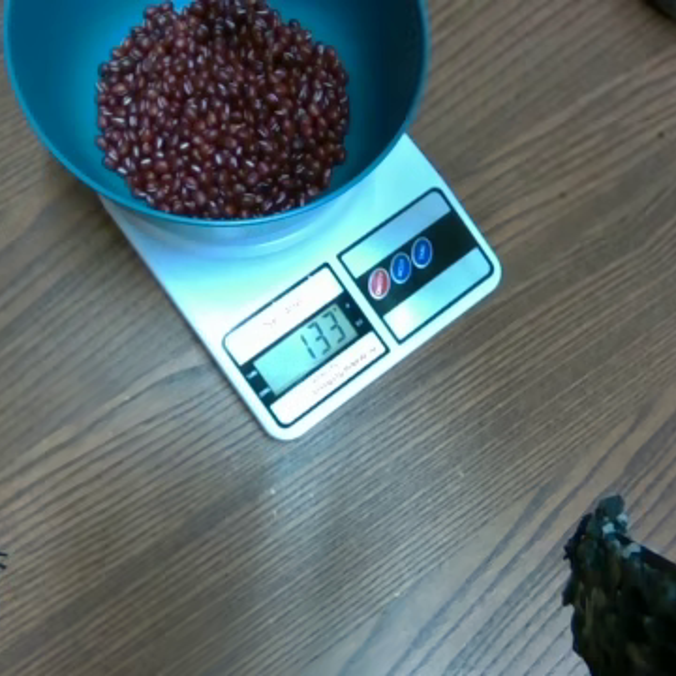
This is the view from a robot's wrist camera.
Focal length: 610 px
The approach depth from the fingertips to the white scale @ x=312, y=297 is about 21cm.
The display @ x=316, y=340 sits 30cm from the camera.
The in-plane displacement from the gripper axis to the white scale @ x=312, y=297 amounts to 1cm to the right and 4cm down.
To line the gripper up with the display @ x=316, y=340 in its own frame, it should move 1cm to the right and 6cm down.
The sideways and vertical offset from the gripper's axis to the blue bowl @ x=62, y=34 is 10cm to the left and 8cm up.
